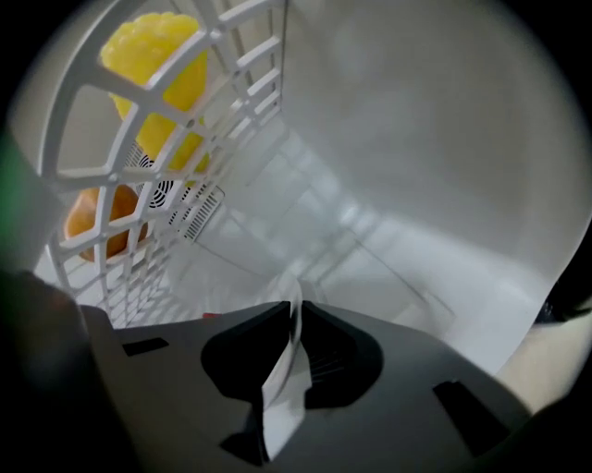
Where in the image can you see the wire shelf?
[186, 139]

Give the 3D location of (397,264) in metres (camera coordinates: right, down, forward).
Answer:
(0.093, 0.029, 0.110)

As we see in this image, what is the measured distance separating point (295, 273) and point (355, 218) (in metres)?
0.117

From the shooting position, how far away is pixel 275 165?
0.160 m

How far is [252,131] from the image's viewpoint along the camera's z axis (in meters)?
0.141

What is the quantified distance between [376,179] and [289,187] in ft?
0.324

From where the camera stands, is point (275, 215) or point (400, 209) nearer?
point (400, 209)

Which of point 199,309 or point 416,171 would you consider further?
point 199,309

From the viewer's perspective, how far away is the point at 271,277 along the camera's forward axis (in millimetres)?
205

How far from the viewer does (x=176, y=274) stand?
202 millimetres

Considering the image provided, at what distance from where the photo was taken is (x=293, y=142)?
15.2cm

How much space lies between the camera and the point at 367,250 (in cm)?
14.7

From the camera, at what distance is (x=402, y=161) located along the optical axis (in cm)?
7.6

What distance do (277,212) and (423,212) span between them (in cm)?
15.4

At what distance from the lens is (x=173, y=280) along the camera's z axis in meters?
0.204

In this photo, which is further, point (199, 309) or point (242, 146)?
point (199, 309)

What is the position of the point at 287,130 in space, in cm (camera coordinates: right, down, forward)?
(-1.0, -12.4, 14.6)

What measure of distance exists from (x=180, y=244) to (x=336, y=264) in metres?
0.238
